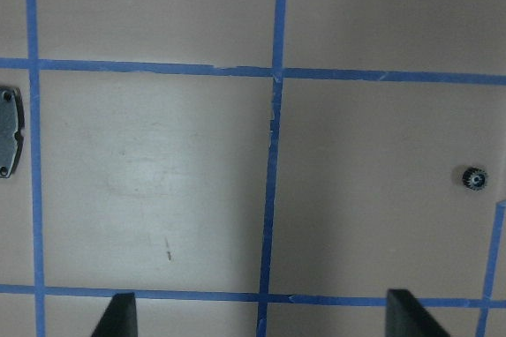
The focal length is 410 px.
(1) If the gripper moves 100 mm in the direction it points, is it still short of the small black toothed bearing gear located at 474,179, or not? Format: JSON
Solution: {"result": true}
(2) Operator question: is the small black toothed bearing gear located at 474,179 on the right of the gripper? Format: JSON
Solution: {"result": true}
